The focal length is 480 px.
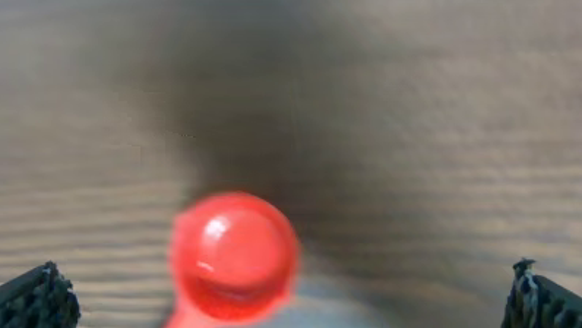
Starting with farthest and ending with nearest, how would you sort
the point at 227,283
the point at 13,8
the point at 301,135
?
the point at 13,8 > the point at 301,135 > the point at 227,283

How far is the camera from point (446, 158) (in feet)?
0.92

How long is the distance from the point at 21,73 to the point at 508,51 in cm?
30.9

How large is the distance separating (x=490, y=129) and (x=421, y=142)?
1.65 inches

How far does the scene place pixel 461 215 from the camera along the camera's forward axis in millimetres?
273

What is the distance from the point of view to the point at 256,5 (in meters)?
0.30

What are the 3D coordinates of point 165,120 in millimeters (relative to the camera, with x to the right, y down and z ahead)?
(-77, -27, 292)

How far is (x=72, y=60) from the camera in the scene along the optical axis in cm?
30.2

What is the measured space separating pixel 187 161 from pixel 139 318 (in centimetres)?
9.2

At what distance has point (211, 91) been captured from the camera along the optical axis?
0.29 m

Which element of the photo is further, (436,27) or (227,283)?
(436,27)

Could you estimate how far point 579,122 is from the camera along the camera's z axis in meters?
0.28

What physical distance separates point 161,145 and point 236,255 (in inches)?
3.26

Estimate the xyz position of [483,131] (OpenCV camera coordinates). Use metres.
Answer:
(0.115, -0.020, 0.281)

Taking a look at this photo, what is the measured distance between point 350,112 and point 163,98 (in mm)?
116

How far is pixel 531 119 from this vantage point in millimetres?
281

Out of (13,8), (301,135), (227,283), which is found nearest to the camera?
(227,283)

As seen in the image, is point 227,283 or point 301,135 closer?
point 227,283

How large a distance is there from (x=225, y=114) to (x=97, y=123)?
0.08 m

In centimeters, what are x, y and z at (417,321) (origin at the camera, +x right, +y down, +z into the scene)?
(6.9, 8.5, 26.4)

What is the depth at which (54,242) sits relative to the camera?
28.1cm

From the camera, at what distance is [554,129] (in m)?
0.28
